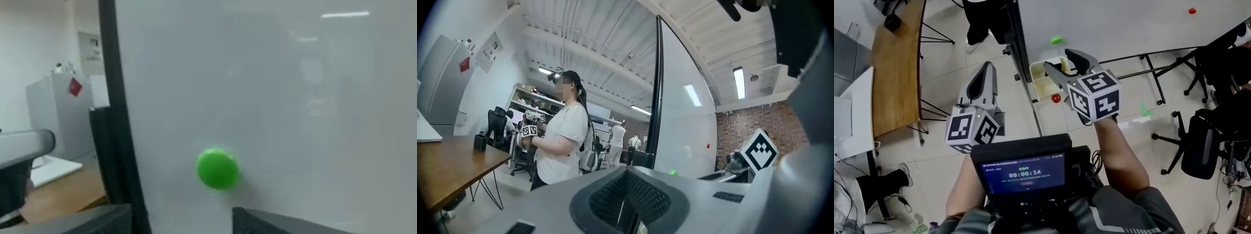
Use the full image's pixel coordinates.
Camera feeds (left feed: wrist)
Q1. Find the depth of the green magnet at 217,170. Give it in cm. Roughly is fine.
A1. 14

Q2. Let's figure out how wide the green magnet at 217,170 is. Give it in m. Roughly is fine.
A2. 0.03

